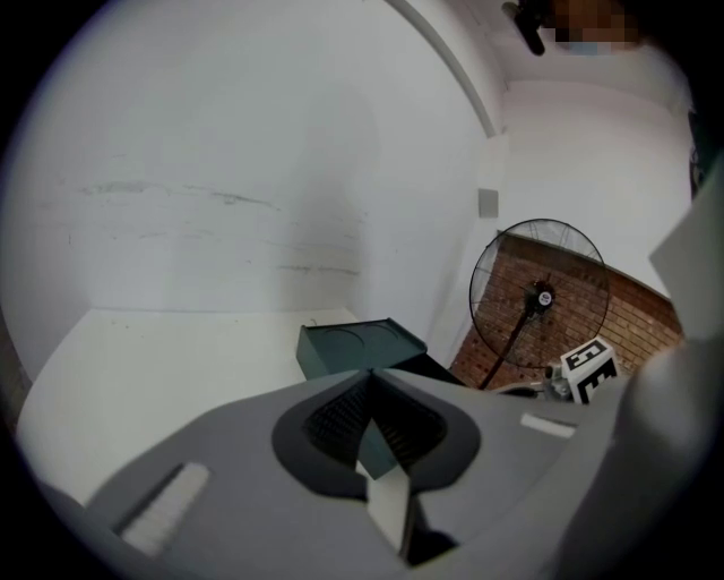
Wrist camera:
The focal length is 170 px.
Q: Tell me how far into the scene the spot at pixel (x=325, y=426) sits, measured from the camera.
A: 6.4 cm
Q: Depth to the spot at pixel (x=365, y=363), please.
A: 27.1 cm
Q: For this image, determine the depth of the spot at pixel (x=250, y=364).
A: 27.4 cm
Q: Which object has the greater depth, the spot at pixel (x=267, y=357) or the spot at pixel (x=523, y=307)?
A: The spot at pixel (x=523, y=307)
